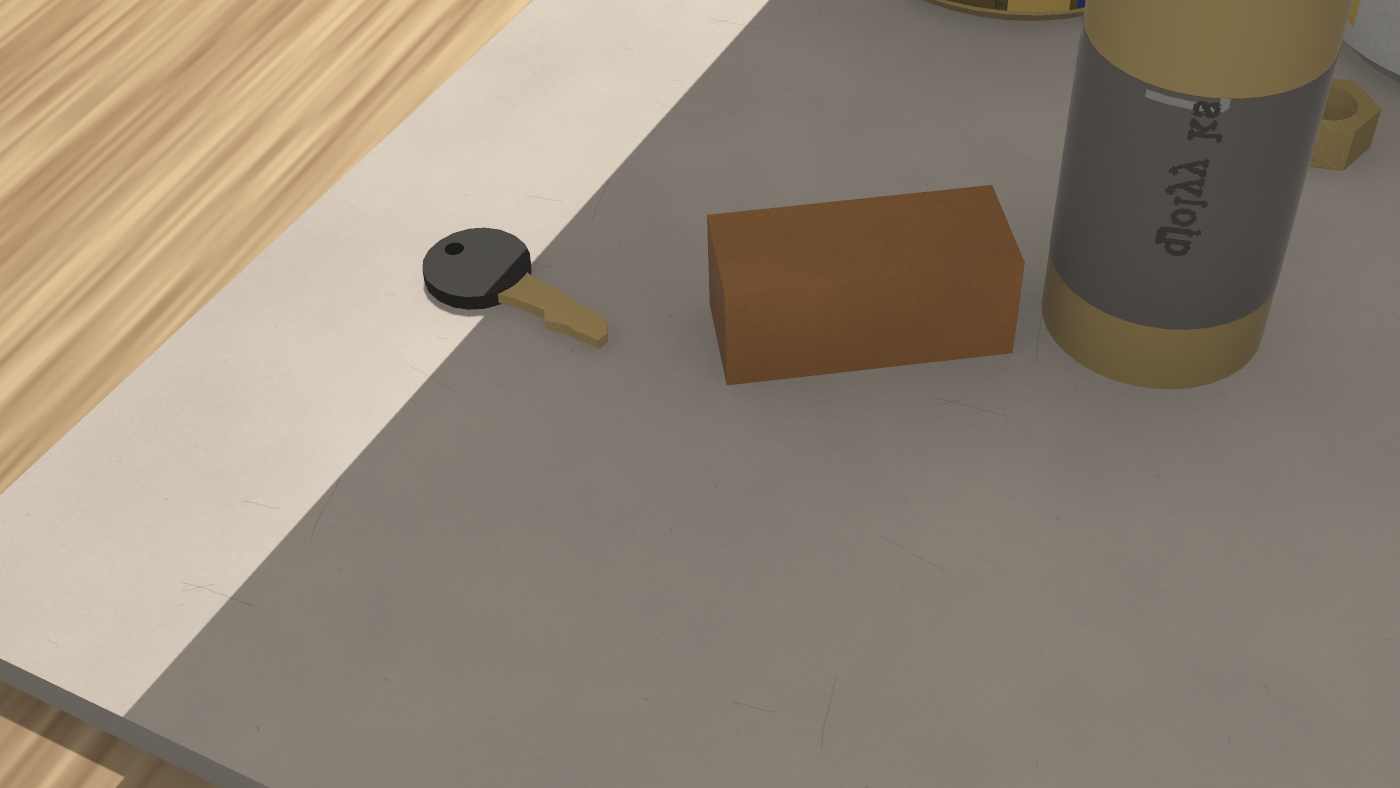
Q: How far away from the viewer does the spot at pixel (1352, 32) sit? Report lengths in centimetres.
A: 39.0
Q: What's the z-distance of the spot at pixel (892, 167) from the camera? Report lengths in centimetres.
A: 37.5
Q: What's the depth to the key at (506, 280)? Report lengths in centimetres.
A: 34.6
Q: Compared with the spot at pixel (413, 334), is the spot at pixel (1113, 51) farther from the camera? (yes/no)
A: No.
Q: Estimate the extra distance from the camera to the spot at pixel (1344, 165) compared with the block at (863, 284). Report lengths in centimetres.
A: 5.4
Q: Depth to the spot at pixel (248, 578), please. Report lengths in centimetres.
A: 29.7
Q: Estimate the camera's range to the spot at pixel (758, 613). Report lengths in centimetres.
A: 28.8
